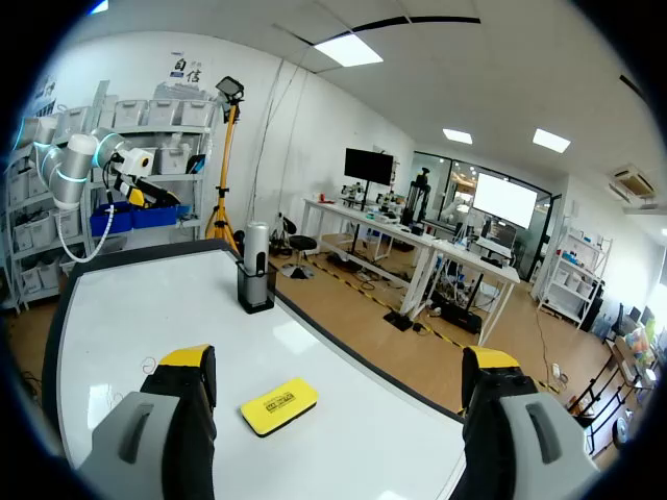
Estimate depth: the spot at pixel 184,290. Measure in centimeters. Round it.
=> 45 cm
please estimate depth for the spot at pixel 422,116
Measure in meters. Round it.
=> 3.33 m
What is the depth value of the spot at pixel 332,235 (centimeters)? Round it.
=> 396 cm
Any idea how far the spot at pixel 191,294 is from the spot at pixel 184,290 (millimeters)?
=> 27 mm
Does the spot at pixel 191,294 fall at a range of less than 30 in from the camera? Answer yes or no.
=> yes
